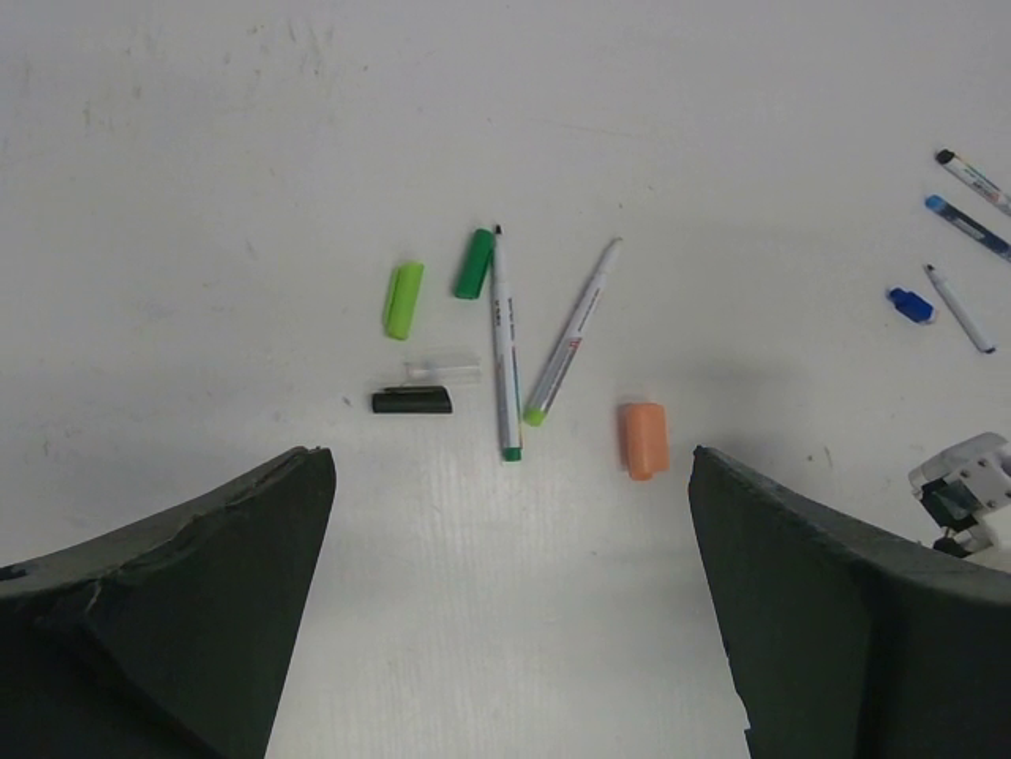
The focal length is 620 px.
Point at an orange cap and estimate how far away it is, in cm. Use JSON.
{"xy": [642, 438], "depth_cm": 35.4}
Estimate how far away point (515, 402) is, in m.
0.340
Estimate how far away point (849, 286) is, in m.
0.445
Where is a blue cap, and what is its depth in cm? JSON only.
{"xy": [909, 302], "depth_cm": 45.2}
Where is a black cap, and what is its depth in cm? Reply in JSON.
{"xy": [413, 400], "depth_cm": 32.0}
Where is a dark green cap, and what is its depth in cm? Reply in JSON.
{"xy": [473, 263], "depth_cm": 34.3}
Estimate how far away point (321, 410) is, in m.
0.314
